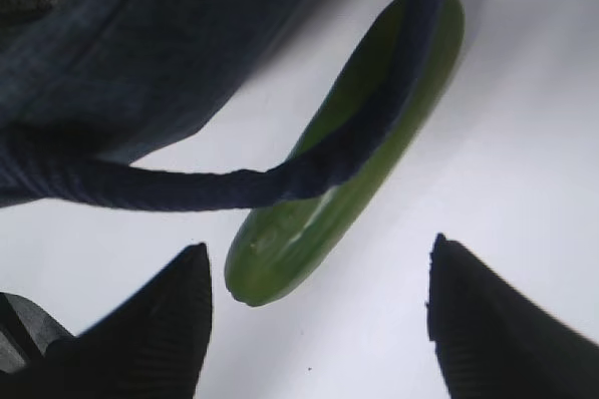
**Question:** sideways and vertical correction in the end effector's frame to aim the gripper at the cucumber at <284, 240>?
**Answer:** The gripper should go 1.3cm to the left and 3.9cm down.

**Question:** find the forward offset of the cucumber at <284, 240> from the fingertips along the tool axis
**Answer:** Looks like 7.8cm.

